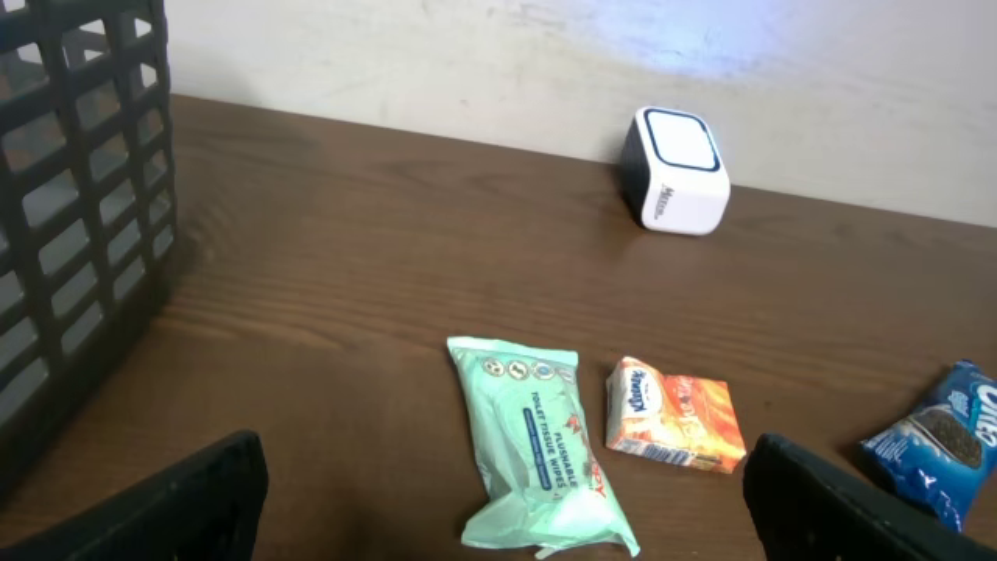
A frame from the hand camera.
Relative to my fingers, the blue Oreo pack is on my right.
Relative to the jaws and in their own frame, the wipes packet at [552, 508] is 0.02 m right, 0.12 m down and 0.09 m forward.
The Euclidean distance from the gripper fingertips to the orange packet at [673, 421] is 0.22 m.
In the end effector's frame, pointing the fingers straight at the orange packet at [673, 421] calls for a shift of 0.10 m right and 0.13 m down.
